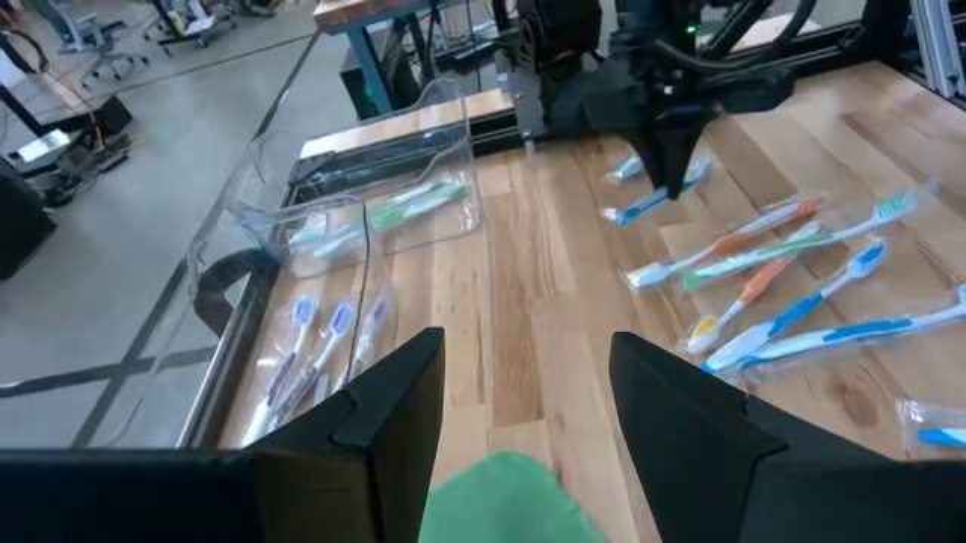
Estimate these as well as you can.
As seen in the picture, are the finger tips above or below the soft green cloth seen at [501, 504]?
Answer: above
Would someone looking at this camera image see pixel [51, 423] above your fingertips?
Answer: no
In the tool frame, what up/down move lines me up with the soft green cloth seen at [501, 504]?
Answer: down by 0.191 m
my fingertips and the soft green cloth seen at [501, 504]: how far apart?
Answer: 0.242 m
